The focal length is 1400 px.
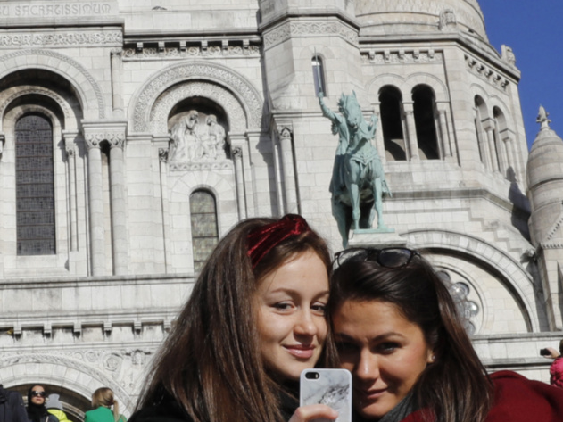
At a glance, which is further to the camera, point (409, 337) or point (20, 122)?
point (20, 122)

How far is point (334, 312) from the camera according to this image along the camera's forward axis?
362cm

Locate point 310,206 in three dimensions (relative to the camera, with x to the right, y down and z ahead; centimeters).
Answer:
(50, -8, 2441)

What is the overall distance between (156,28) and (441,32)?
412 inches

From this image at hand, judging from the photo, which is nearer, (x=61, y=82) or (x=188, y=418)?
(x=188, y=418)

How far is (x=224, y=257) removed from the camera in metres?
3.43

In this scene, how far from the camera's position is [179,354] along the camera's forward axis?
333cm

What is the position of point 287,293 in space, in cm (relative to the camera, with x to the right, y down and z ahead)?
(1, 20, 343)

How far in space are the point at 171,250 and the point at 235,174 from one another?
6.70 ft

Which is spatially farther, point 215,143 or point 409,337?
point 215,143

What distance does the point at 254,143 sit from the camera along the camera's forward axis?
2596 centimetres

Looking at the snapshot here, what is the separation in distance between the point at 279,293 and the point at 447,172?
98.2 ft

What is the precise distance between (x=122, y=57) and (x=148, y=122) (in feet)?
4.71

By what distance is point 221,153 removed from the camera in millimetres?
26178

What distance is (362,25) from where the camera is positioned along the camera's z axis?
1380 inches

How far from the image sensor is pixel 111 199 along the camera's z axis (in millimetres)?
24982

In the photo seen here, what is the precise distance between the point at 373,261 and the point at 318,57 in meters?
22.6

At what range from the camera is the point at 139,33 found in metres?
26.3

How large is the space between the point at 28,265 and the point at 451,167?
39.9 feet

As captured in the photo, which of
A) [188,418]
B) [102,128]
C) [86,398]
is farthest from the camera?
[102,128]

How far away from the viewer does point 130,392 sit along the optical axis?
20042 millimetres

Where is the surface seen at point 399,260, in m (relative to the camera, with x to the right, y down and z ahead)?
(0.31, 0.13, 3.70)

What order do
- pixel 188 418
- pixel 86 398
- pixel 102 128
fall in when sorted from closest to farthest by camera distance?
pixel 188 418
pixel 86 398
pixel 102 128
